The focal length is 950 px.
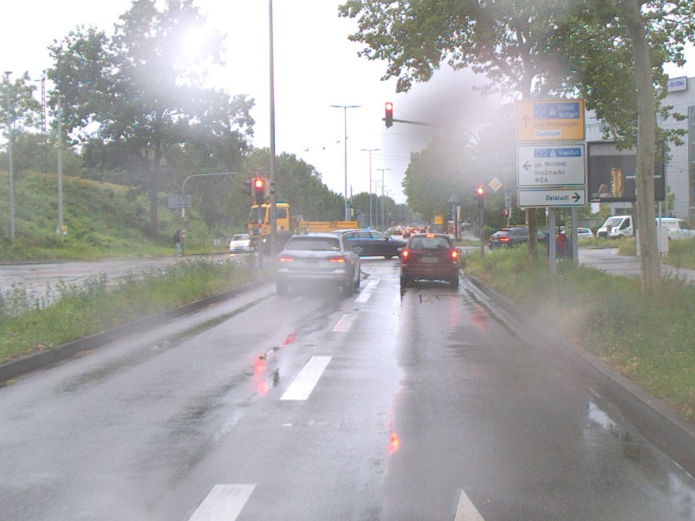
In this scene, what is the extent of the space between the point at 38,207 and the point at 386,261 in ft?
163

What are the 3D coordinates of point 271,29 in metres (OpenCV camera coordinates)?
(-2.80, -8.14, 35.16)

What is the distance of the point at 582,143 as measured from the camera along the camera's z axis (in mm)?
26179

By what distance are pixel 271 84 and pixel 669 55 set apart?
14800 millimetres

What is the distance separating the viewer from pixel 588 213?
2623cm

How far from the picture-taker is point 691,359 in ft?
31.6

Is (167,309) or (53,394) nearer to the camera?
(53,394)

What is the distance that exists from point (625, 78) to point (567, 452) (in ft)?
33.2

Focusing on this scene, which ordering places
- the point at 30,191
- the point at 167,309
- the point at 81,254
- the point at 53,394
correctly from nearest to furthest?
the point at 53,394 < the point at 167,309 < the point at 81,254 < the point at 30,191

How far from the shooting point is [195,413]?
8043 mm

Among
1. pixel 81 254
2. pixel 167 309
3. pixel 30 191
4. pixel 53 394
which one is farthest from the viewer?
pixel 30 191

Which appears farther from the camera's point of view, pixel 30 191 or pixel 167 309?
pixel 30 191

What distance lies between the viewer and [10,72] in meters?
55.6

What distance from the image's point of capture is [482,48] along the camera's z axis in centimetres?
2613

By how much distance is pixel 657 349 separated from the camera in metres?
10.7

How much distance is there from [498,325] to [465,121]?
5611 millimetres

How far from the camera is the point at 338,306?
22354mm

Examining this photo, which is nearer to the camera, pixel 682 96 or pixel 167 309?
pixel 167 309

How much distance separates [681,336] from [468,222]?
15914mm

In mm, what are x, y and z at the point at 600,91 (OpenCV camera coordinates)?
(7084, -4515, 25913)

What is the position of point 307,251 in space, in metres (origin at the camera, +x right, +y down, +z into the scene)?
(-0.94, -0.21, 22.52)

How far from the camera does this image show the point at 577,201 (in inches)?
1034

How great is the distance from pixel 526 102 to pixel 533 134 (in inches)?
35.3
